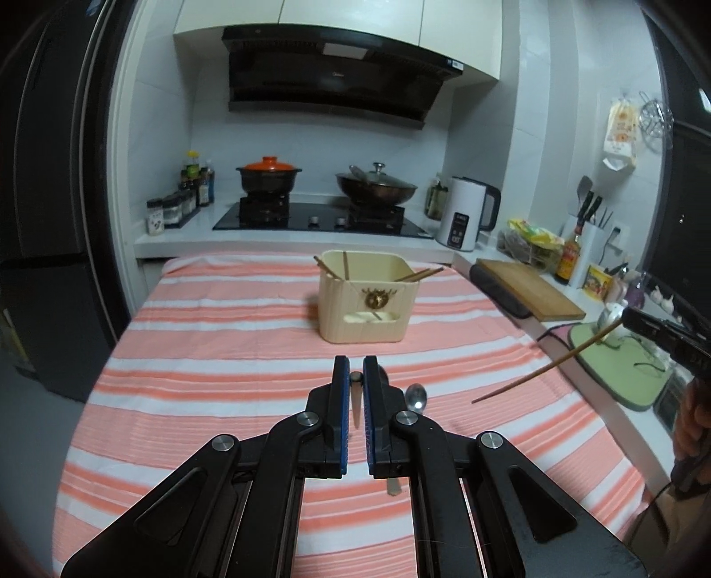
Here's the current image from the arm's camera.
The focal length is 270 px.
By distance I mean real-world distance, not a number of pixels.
What is the direct line distance between point (x=393, y=139) and point (x=481, y=121)? A rough figure will do. approx 0.45 metres
If you measured straight from point (x=409, y=429) to point (x=563, y=414) with a ruler, what would you get? A rough figure will do. ~0.50 metres
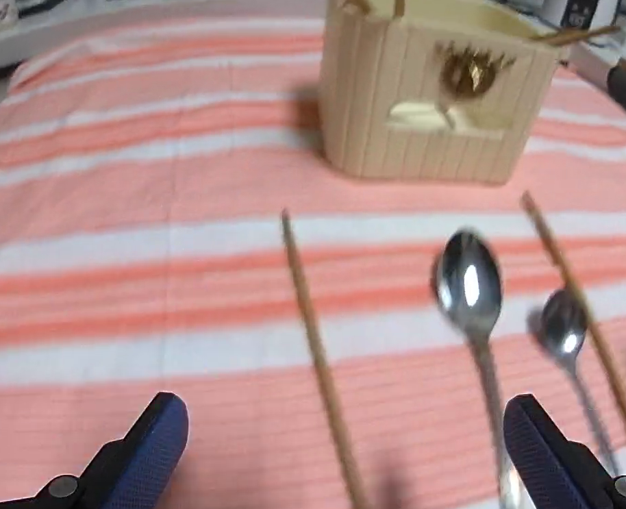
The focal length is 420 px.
What is the direct line distance between point (x=200, y=217) and point (x=16, y=351)? A rough figure will do. approx 0.15 metres
If you measured straight from point (x=484, y=452) to point (x=568, y=275) with a ruler, what would you get? A rough figure will do. ~0.15 metres
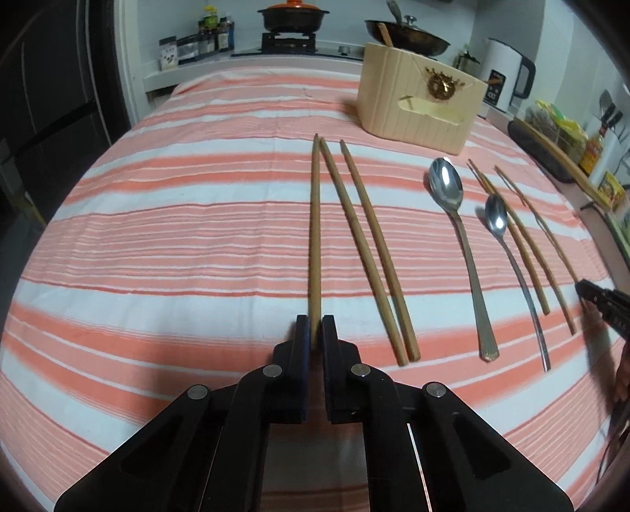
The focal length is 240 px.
What is the direct line distance between point (x=482, y=405) and point (x=319, y=258)? A rough figure will do. approx 0.15 metres
If you measured straight from point (x=224, y=329) to point (x=457, y=340) with a ruler, what would you get? A rough figure will do. ~0.14 metres
